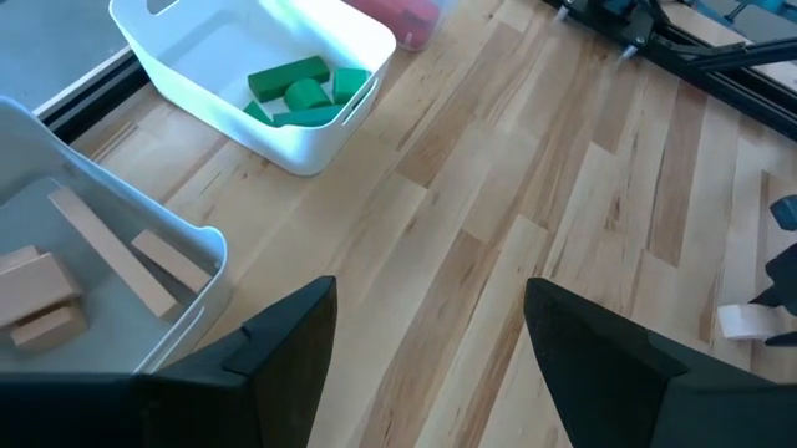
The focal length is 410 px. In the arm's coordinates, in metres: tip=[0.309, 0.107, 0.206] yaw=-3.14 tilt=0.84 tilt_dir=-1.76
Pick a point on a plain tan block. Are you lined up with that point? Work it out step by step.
Plain tan block: at (37, 284)
Spot straight below the gripper: (355, 385)
Offset right in the picture ≈ -0.202 m
Offset up in the picture ≈ 0.048 m
Picture right, in the arm's axes = (cos(yaw), sin(yaw)) = (cos(-3.14), sin(-3.14)) = (-1.000, -0.002)
Picture up, in the arm's axes = (-sin(yaw), cos(yaw)) = (0.002, -1.000)
Move = offset right × picture right + offset up × picture up = -0.202 × (-1.000, -0.002) + 0.048 × (0.002, -1.000) = (0.202, -0.048) m
New position = tip + move = (0.309, 0.107) + (0.202, -0.048) = (0.511, 0.059) m
Length of the move = √(0.202² + (-0.048)²) = 0.208 m
Lined up (within 0.02 m)? 0.208 ≥ 0.02, so no
